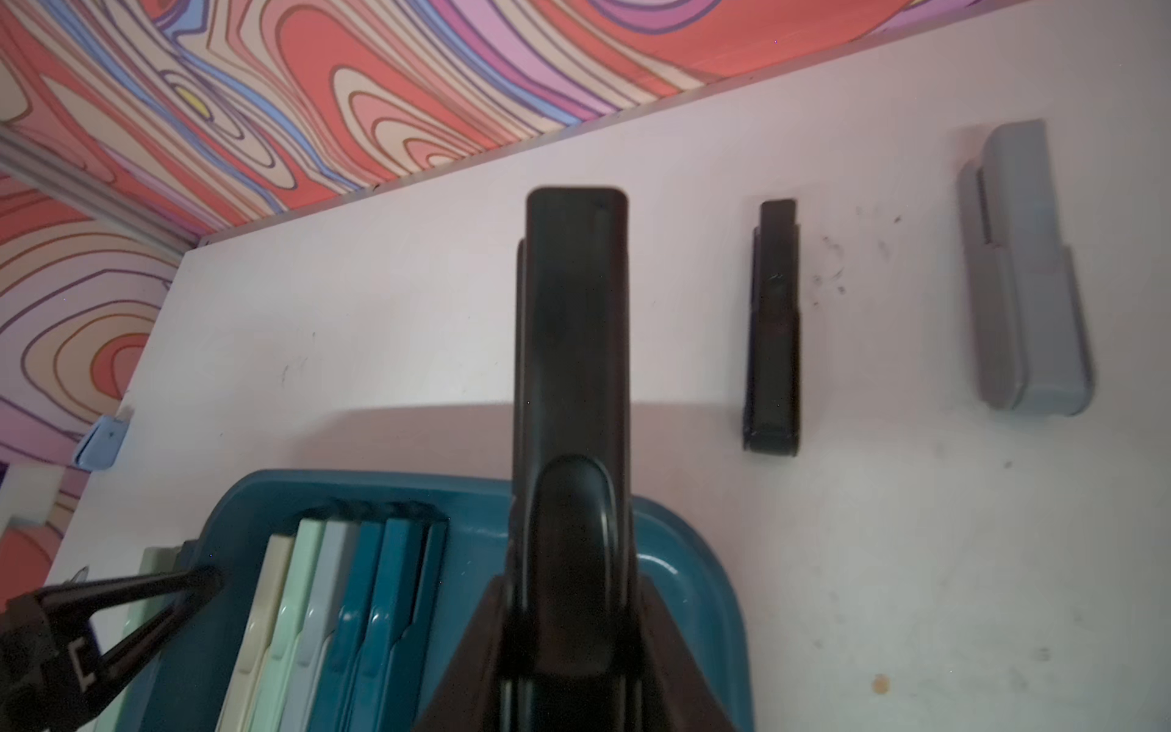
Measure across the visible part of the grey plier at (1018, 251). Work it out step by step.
Real size ≈ 14.6 cm
Opposite edges: (1003, 124), (1039, 414)
Size in pixels = sqrt((1039 - 1003)^2 + (414 - 124)^2) = 292 px
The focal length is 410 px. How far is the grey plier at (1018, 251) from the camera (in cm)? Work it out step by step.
Depth = focal length * real size / size in pixels = 410 * 14.6 / 292 = 20.5 cm
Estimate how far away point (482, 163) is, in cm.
43.7
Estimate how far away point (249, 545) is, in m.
0.300
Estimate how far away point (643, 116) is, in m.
0.368
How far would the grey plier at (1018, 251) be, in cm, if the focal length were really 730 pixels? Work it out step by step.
Depth = focal length * real size / size in pixels = 730 * 14.6 / 292 = 36.5 cm
